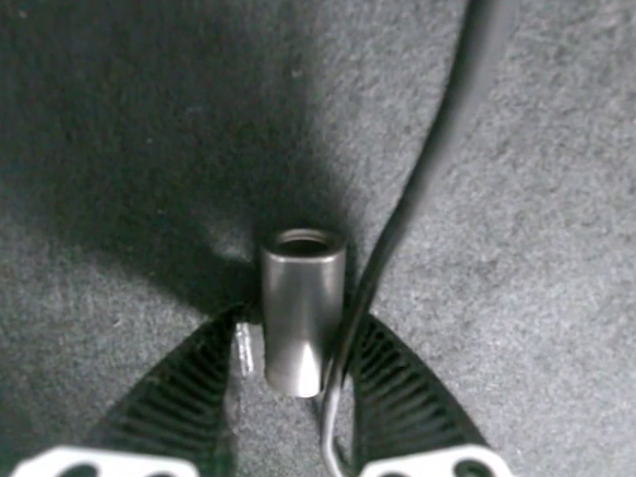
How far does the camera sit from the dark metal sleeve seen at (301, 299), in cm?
~10.6 cm
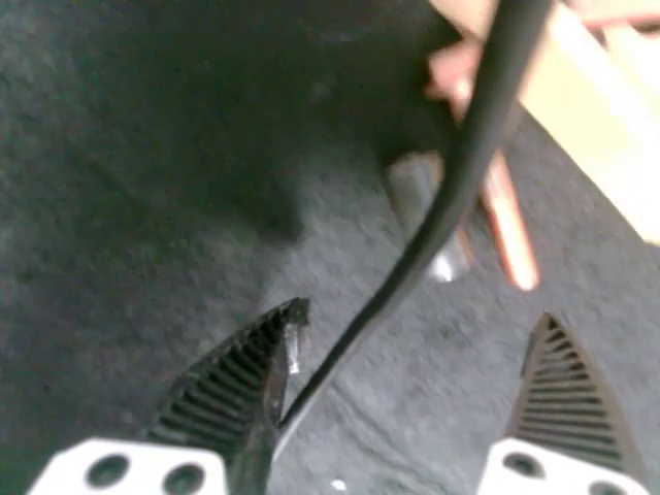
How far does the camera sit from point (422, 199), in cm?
~12.6 cm
